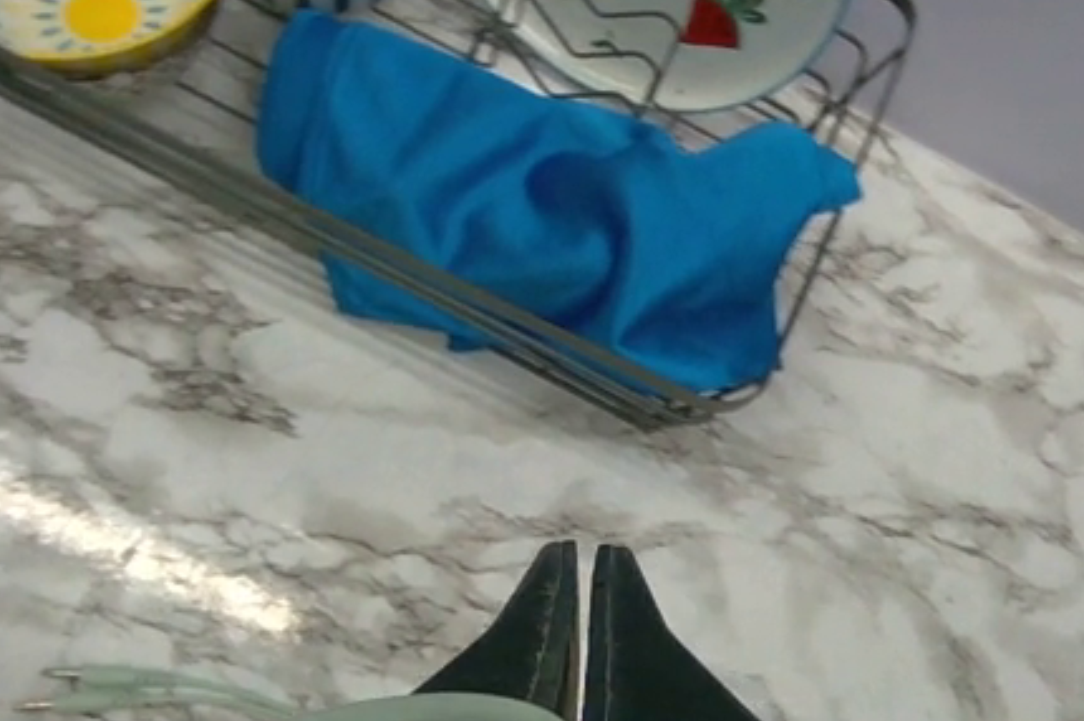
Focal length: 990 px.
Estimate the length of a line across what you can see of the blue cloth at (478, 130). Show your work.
Real size ≈ 23.7 cm
Edge pixels: (284, 36), (776, 275)
Size in the image = √((776 − 284)² + (275 − 36)²) = 547 px
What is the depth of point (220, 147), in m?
0.484
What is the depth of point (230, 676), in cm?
42.0
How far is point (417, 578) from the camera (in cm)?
45.0
